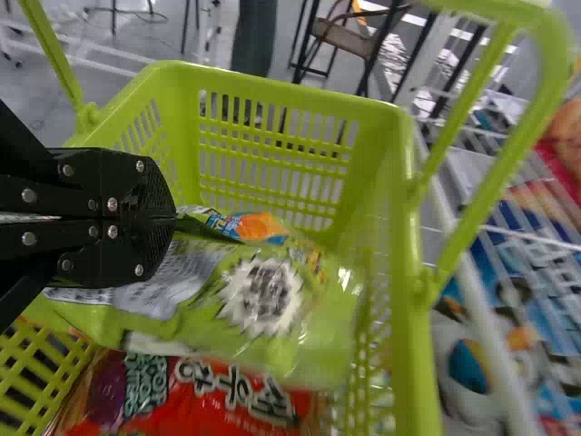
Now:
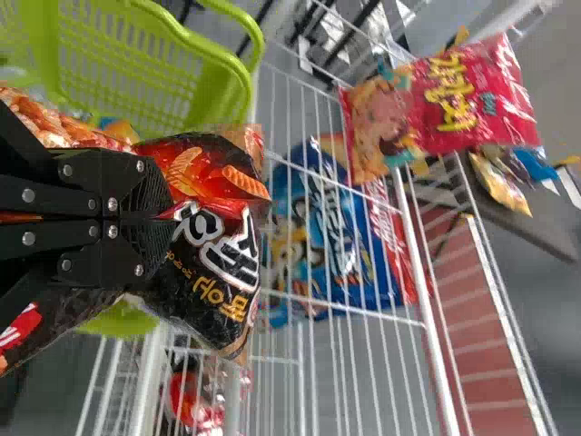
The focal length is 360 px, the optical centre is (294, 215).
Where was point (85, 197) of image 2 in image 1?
on the gripper
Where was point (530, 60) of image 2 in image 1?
out of view
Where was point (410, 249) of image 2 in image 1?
out of view
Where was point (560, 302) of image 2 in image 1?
out of view
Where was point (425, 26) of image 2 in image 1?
[527, 68]
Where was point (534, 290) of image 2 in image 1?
out of view
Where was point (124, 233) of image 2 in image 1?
on the gripper
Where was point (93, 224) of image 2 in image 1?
on the gripper
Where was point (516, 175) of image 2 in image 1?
out of view
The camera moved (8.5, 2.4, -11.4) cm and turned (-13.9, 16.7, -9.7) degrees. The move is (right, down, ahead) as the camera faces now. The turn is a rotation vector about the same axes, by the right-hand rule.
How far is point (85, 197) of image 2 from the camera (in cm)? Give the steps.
In image 1: it moves with the camera, so can't triangulate
Depth by eye ≈ 11.4 cm
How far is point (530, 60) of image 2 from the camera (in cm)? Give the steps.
In image 1: out of view, so can't triangulate
Depth by eye ≈ 168.8 cm
